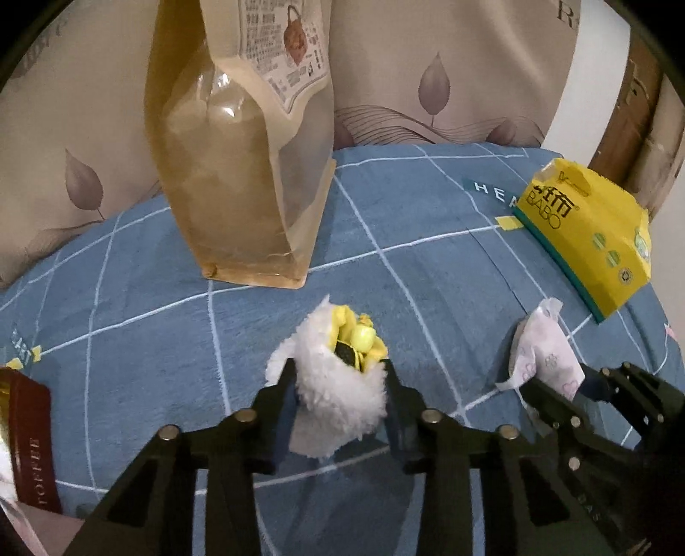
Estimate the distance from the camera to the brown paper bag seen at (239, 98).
0.071m

